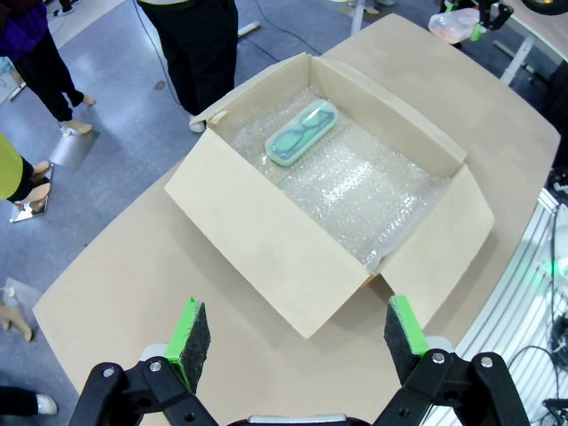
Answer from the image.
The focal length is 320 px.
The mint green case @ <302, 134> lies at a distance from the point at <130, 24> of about 262.3 cm.
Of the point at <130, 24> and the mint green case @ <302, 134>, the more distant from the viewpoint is the point at <130, 24>.
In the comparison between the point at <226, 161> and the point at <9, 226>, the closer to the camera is the point at <226, 161>.
